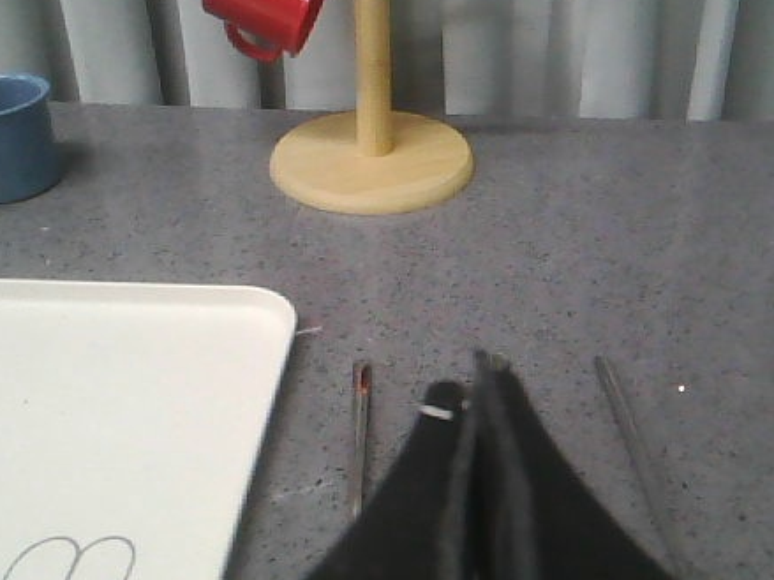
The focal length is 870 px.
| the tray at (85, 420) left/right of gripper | left |
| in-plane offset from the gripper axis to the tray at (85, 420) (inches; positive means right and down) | -7.1, 6.6 |
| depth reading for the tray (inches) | 16.1 |
